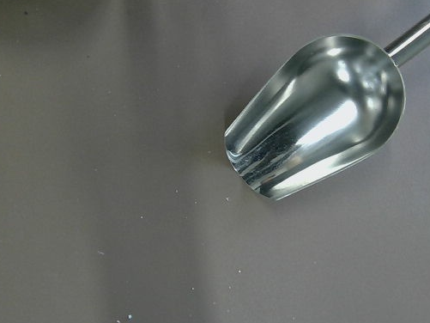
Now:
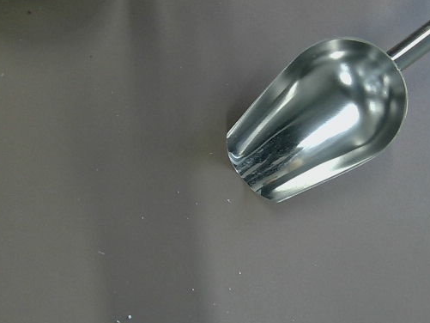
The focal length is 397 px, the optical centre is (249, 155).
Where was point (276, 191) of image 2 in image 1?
[275, 189]
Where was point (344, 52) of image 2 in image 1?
[341, 49]
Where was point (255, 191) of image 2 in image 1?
[254, 190]
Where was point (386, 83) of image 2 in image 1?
[384, 80]
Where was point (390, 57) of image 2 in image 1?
[388, 54]
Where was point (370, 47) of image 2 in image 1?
[367, 44]
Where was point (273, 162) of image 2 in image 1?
[271, 160]
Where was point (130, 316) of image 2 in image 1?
[130, 316]
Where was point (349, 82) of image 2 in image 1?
[347, 79]
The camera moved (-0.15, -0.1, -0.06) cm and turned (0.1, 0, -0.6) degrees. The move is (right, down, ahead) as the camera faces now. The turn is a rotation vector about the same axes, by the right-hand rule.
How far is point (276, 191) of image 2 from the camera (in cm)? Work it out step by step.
In image 1: (275, 189)
Lens distortion: small
Without the rotation = (275, 189) rotated by (-0.1, 0, 0.6) degrees = (275, 190)
Parallax in x = 275 − 276 = -1 px, too small to triangulate
Depth ≈ 32.2 cm
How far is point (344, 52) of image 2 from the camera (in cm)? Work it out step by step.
In image 1: (341, 49)
Lens distortion: small
Without the rotation = (341, 49) rotated by (-0.1, 0, 0.6) degrees = (342, 51)
Parallax in x = 342 − 344 = -2 px, too small to triangulate
Depth ≈ 30.3 cm
